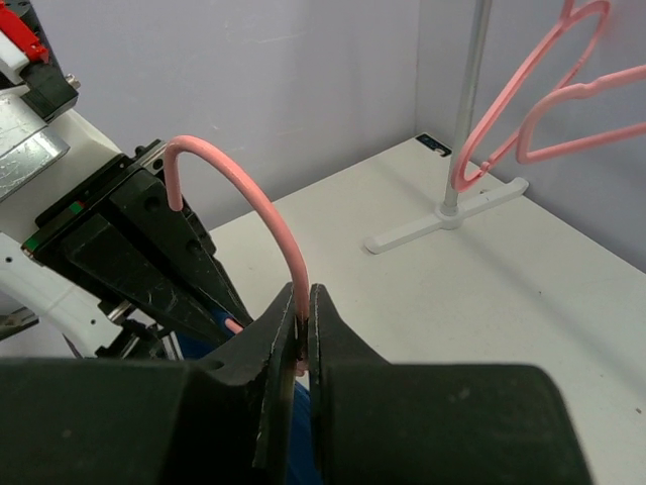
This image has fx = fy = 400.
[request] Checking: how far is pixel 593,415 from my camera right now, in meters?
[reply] 0.529
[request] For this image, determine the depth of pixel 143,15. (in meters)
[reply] 0.607
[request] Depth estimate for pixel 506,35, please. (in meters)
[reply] 0.700
